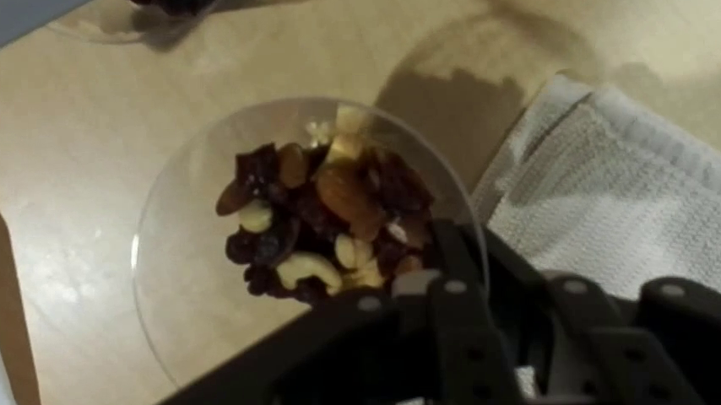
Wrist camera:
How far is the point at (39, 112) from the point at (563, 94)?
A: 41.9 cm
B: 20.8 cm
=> B
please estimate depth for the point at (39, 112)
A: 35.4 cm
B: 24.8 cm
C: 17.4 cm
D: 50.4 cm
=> B
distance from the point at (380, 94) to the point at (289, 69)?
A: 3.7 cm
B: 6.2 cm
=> A
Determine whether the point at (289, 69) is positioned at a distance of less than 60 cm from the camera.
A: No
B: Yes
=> B
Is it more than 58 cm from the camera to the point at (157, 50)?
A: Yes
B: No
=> B
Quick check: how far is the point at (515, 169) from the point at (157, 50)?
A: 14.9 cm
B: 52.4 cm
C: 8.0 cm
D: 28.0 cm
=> A
